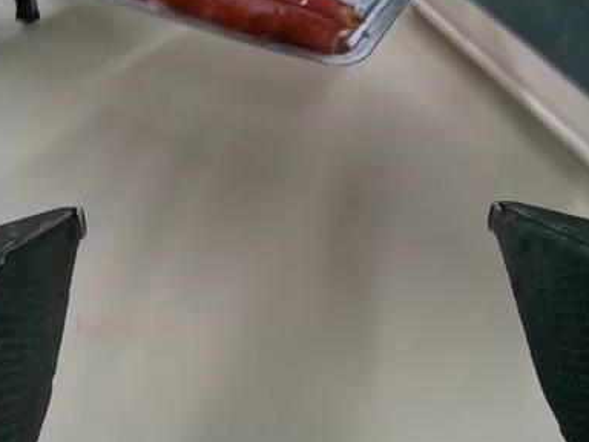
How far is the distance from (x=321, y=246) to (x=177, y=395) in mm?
92

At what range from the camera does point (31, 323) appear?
7.8cm

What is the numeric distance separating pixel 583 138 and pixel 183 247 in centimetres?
20.4

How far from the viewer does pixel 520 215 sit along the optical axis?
9.7cm

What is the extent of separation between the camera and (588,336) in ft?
0.253

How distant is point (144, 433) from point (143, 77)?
0.751 ft

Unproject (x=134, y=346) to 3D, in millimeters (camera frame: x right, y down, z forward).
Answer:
(-61, 47, 234)

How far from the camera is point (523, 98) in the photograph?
33.6 centimetres

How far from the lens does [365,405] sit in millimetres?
221

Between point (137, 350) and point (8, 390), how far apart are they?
16.6 cm

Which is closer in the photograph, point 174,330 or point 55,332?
point 55,332

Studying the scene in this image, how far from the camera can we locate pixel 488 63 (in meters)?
0.355

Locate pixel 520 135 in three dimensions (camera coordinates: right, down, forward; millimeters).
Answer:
(132, -50, 359)

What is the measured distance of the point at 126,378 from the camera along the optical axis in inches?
8.85

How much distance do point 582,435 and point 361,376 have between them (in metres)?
0.153

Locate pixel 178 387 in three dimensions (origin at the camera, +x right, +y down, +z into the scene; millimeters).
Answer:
(-42, 60, 223)

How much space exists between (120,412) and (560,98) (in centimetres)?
25.7

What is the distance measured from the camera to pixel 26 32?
402mm

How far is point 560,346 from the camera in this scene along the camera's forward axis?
0.084 meters
